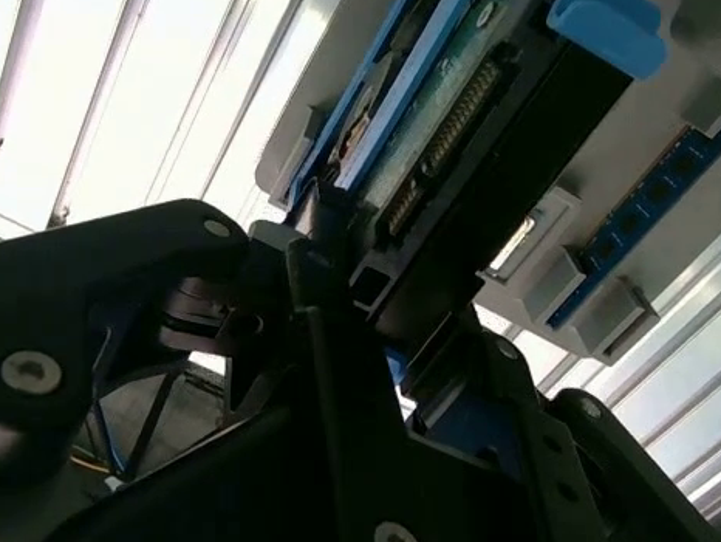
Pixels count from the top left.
Determine whether the spot at x=138, y=367 is located at a distance greater than 0.04 meters from the camera. Format: JSON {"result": true}
The spot at x=457, y=189 nearer to the lens than the spot at x=245, y=14? Format: JSON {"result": true}
Which one is closer up, the spot at x=698, y=423 or the spot at x=96, y=130? Format: JSON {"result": "spot at x=96, y=130"}
Depth to the spot at x=59, y=267, please. Use meters. Format: JSON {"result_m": 0.082}
Using depth, how far is the spot at x=245, y=14 from the spot at x=96, y=130 (meters)? Format: JSON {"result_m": 0.091}
How far into the scene is the spot at x=23, y=386, counting from the camera (meters)? Format: JSON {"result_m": 0.064}
